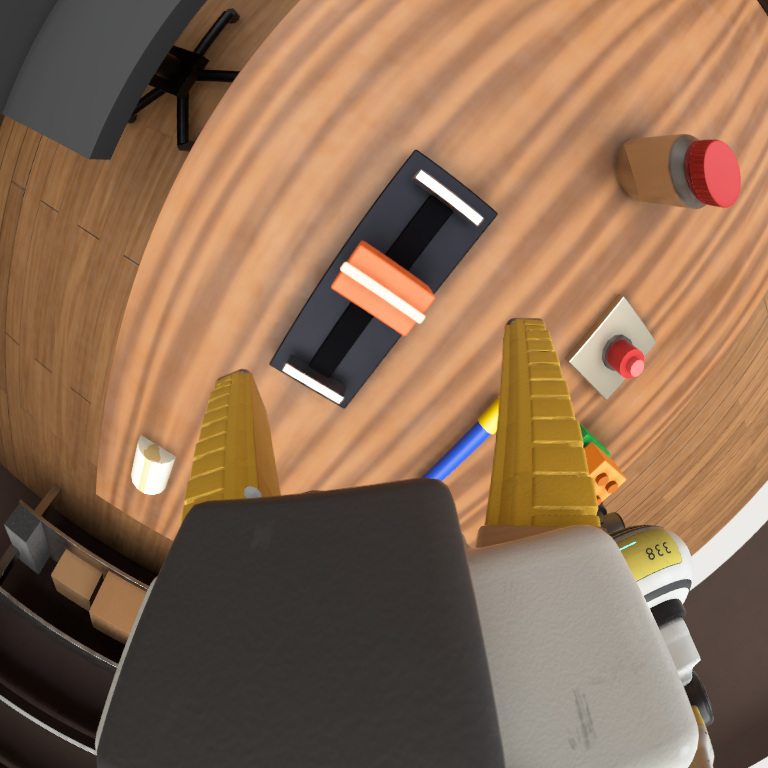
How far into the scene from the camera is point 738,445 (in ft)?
4.942

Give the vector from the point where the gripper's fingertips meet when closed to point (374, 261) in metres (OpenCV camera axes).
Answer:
(-0.004, -0.081, 0.078)

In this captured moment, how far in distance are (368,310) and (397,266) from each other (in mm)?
42

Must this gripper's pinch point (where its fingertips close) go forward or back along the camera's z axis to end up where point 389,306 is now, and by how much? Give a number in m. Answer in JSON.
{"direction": "forward", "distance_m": 0.095}

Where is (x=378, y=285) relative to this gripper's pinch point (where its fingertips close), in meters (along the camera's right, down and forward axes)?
(-0.002, -0.064, 0.083)

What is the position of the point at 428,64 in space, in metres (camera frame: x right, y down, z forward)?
(0.039, -0.283, 0.222)

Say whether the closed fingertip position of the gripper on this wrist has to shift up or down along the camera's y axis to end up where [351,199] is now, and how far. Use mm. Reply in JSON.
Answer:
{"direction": "up", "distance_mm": 157}

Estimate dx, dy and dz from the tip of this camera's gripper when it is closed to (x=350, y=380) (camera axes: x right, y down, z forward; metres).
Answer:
(-0.030, 0.004, 0.175)

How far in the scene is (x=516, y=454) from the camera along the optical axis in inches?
3.11

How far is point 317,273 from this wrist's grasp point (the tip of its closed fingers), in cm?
18.7

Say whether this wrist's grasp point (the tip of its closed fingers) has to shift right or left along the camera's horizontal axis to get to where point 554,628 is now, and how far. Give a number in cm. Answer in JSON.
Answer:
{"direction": "right", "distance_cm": 2.4}

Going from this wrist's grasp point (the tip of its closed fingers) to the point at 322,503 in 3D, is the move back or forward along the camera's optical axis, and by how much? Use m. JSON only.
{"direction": "back", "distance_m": 0.135}

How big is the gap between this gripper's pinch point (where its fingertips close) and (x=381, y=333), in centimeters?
15.7

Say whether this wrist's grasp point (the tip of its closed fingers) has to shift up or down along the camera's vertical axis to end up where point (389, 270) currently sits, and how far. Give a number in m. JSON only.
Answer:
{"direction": "up", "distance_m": 0.076}

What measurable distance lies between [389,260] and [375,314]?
0.148 ft

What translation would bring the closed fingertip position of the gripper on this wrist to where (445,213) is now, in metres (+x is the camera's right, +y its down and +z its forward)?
(0.053, -0.131, 0.094)

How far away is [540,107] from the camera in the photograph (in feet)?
0.780

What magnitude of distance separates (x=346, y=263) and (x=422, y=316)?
69mm

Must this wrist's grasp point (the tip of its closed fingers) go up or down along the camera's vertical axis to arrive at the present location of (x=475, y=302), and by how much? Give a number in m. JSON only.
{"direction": "up", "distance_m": 0.072}

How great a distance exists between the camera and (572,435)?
0.257 ft
